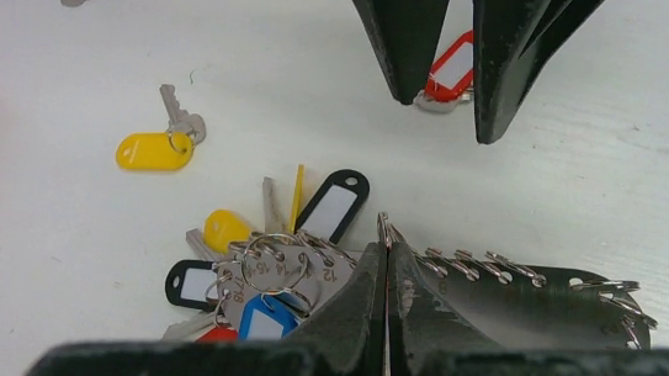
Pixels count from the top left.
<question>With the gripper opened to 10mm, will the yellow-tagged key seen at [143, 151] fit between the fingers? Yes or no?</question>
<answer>No.</answer>
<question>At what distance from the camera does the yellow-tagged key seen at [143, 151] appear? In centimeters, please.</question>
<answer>26.1cm.</answer>
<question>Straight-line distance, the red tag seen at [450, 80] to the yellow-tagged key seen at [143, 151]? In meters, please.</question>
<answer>0.169m.</answer>
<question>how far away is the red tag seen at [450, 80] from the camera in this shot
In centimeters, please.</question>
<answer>24.3cm.</answer>
